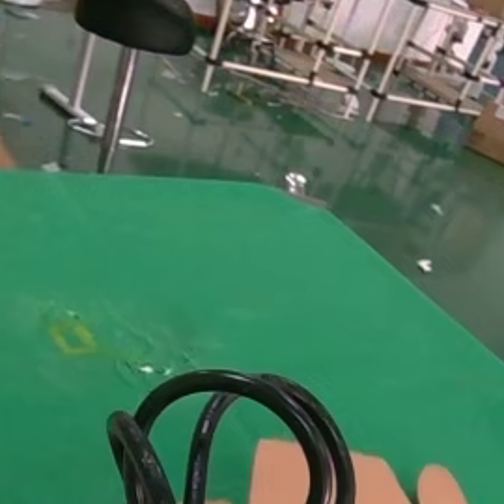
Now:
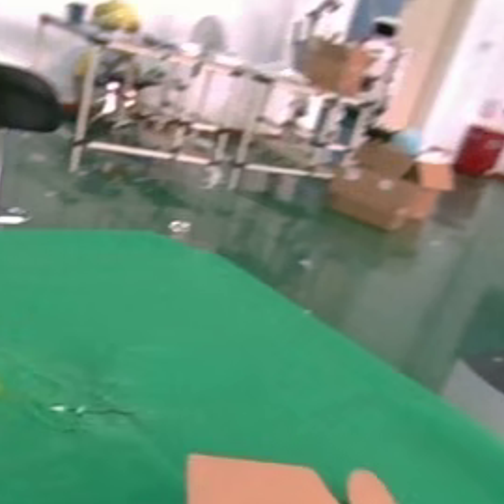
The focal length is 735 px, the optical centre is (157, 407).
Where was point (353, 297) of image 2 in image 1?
[483, 249]
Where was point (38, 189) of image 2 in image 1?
[167, 108]
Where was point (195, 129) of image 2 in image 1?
[337, 52]
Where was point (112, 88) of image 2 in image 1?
[255, 3]
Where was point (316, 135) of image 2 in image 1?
[470, 65]
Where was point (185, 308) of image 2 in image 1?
[287, 272]
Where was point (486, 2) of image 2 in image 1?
out of view
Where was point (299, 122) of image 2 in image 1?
[453, 49]
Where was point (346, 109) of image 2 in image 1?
out of view
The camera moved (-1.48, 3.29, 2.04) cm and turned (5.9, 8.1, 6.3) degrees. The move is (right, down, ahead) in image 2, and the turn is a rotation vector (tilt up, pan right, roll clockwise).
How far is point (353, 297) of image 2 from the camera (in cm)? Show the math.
Match in image 1: (483, 249)
Lens distortion: small
Corrected for the turn = (483, 249) rotated by (-5.9, -8.1, -6.3) degrees = (347, 305)
Shift in y = 305 - 297 = 8 px, too small to triangulate
Estimated depth ≈ 355.1 cm
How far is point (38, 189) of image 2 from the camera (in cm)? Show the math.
Match in image 1: (167, 108)
Lens distortion: small
Corrected for the turn = (167, 108) rotated by (-5.9, -8.1, -6.3) degrees = (36, 197)
Shift in y = 197 - 189 = 8 px, too small to triangulate
Estimated depth ≈ 389.0 cm
